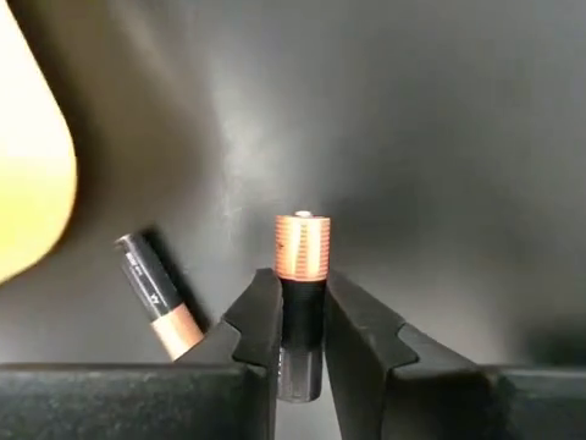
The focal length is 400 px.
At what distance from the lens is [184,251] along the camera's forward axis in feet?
0.498

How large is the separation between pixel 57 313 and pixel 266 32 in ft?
0.463

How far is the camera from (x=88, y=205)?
0.154m

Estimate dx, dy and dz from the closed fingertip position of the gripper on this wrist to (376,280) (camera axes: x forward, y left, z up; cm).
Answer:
(3.5, -2.8, -0.1)

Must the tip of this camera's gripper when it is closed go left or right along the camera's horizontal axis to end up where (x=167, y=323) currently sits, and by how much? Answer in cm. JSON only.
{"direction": "left", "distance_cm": 4.9}

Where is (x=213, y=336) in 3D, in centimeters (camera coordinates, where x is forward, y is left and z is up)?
(6.8, 1.4, -2.0)

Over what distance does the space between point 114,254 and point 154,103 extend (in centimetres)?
6.2

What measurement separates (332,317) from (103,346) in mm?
117

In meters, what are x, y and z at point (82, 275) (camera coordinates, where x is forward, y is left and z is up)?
(0.157, 0.088, -0.023)

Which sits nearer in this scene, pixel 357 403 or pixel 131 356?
pixel 357 403

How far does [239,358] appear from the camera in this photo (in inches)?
2.39

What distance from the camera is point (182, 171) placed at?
0.149m

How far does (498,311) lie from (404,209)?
0.158 feet

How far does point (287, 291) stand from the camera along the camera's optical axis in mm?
97

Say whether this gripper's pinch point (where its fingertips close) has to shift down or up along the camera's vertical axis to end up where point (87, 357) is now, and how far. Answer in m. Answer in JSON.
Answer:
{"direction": "down", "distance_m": 0.038}

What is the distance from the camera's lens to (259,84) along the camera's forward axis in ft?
0.469

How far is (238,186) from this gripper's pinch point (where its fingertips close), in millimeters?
55

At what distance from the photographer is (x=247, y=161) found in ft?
0.479

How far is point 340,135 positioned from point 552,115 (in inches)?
2.75

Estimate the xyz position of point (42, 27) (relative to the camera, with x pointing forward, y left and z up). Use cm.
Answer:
(14.9, 9.9, 7.6)

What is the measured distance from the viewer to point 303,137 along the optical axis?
0.469ft

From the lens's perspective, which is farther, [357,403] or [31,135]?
[31,135]

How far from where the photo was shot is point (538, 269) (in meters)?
0.141
